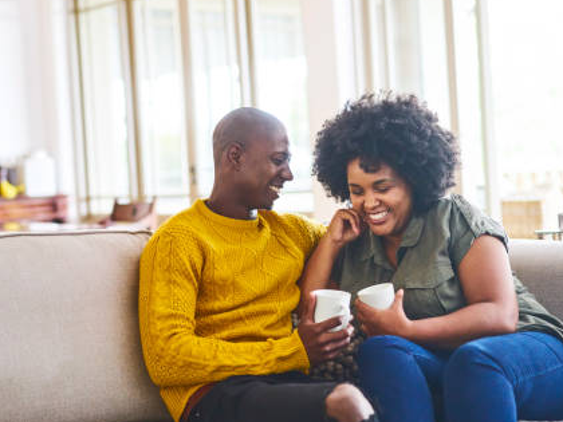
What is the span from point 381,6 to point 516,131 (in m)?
7.60

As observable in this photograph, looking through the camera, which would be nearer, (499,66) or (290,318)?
(290,318)

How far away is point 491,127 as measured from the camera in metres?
4.30

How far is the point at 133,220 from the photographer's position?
206 inches

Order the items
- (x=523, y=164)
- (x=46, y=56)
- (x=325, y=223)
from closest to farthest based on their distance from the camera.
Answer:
1. (x=325, y=223)
2. (x=46, y=56)
3. (x=523, y=164)

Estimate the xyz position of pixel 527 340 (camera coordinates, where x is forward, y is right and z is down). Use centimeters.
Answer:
(177, 50, 27)

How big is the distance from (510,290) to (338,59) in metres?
2.98

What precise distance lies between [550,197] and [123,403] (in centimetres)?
376

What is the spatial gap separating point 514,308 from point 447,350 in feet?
0.56

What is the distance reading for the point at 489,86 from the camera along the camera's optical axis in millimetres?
4296

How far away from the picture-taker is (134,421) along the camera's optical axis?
190cm

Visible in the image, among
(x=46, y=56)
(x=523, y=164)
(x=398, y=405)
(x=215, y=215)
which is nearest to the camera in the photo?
(x=398, y=405)

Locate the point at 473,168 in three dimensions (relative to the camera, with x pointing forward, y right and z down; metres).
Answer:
(4.33, 0.97, -0.22)

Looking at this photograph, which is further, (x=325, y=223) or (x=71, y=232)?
(x=325, y=223)

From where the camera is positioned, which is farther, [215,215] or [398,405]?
[215,215]

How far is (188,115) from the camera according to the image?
5849 mm

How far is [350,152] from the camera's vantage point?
2059 millimetres

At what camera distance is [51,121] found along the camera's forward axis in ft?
22.0

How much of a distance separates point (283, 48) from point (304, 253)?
12.1ft

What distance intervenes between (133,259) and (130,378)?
289mm

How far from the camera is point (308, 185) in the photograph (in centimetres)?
531

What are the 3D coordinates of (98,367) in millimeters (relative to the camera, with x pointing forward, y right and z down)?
(1866, -401, 344)

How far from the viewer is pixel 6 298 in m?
1.83
